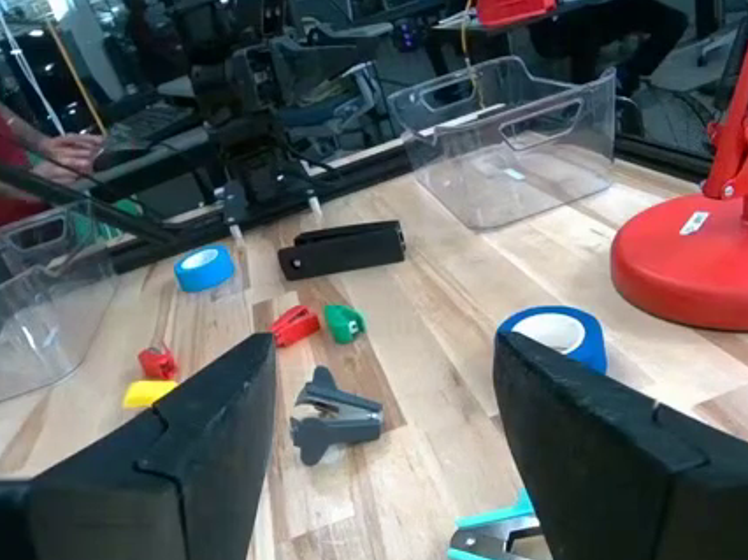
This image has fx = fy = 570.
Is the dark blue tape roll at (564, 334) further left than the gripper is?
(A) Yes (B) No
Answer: (B) No
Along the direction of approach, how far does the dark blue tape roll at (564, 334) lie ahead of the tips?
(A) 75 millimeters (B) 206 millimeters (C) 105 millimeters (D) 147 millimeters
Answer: (B) 206 millimeters
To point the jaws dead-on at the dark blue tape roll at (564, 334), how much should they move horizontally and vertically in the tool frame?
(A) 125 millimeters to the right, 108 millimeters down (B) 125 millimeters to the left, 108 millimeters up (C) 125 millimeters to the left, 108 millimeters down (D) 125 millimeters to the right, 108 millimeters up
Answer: (A) 125 millimeters to the right, 108 millimeters down
